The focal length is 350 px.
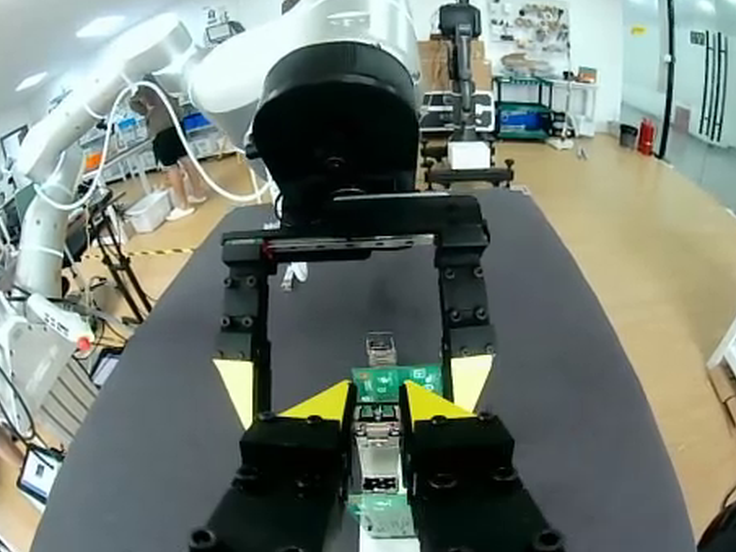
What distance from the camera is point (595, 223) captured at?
1.83m

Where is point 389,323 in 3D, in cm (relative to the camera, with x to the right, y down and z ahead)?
(2.7, 5.8, 42.2)

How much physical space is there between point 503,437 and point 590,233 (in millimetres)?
2138

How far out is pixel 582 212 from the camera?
196.5cm

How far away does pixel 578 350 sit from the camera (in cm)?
33.6

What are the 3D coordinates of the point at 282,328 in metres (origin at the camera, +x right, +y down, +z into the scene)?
(-0.112, 0.068, 0.438)

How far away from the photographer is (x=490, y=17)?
9.194 ft

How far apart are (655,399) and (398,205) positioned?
4.415ft

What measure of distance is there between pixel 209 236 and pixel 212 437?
479 mm

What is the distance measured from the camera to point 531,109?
3.08 m

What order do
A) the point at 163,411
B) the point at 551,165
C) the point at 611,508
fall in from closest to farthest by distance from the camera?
1. the point at 611,508
2. the point at 163,411
3. the point at 551,165

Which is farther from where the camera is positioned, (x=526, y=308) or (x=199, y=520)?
(x=526, y=308)

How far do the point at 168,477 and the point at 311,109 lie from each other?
361 millimetres

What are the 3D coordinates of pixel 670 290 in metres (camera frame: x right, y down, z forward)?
(1.541, 0.099, 1.260)

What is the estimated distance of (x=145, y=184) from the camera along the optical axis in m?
3.33

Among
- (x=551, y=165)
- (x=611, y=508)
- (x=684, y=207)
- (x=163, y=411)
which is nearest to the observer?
(x=611, y=508)

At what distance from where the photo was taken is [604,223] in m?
1.82

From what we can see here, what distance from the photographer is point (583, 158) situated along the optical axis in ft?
9.03

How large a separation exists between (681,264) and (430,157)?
1.90 m

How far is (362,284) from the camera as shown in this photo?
0.49m

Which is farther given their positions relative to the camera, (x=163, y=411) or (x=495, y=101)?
(x=495, y=101)

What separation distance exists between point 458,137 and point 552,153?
1.48 metres

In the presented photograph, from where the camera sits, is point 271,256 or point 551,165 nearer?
point 271,256
